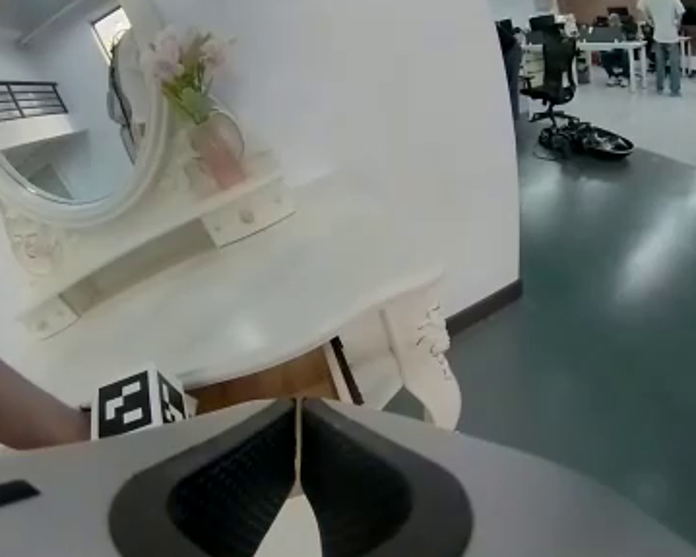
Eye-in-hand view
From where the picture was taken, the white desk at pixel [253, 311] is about 0.354 m away.
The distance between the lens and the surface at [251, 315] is 0.350 m.
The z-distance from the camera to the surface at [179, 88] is 0.361 m.
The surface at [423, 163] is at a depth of 0.719 m.
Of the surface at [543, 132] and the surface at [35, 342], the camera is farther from the surface at [543, 132].
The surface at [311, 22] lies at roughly 0.463 m from the camera.
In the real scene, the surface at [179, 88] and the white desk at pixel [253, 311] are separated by 0.370 m, point to point.
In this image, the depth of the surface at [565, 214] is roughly 1.508 m.
